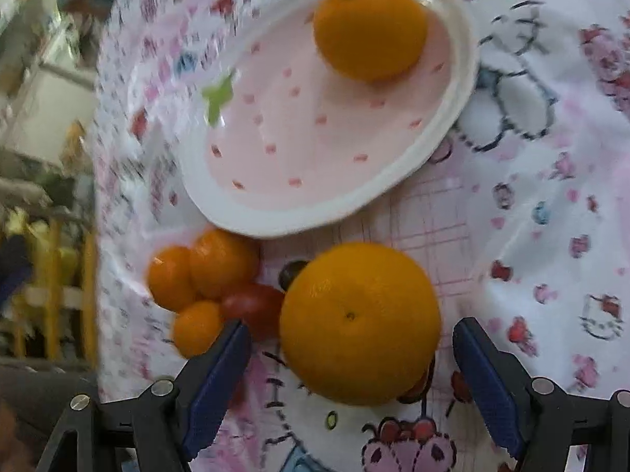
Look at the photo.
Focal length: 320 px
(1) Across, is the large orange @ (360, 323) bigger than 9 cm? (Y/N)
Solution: N.
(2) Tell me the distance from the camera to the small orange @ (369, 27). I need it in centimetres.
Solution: About 12.8 cm.
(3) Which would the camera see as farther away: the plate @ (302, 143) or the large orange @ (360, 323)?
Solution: The plate.
